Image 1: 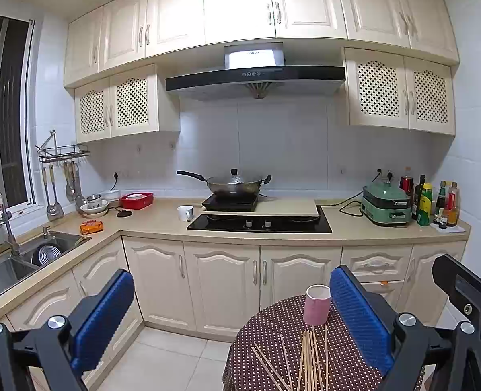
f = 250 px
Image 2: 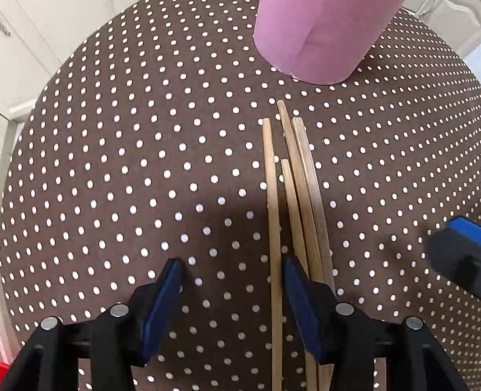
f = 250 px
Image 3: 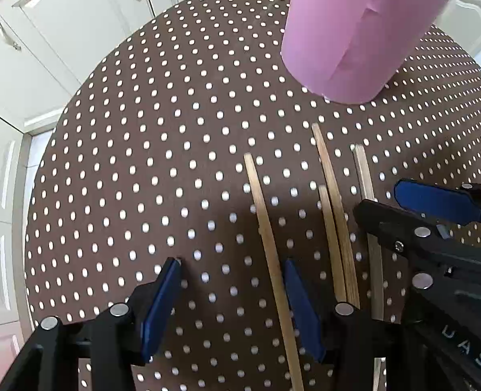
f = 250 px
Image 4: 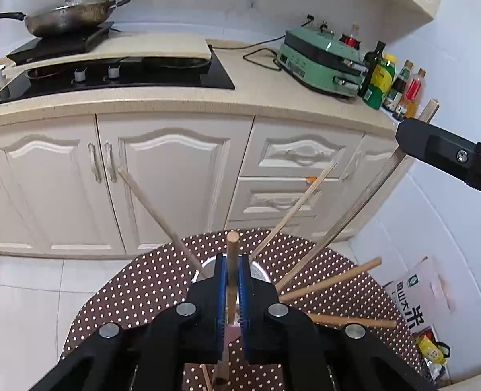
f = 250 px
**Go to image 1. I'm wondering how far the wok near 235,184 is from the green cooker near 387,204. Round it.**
0.8 m

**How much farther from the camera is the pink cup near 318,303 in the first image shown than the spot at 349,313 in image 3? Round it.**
0.6 m

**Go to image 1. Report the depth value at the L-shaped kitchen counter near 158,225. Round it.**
1.4 m

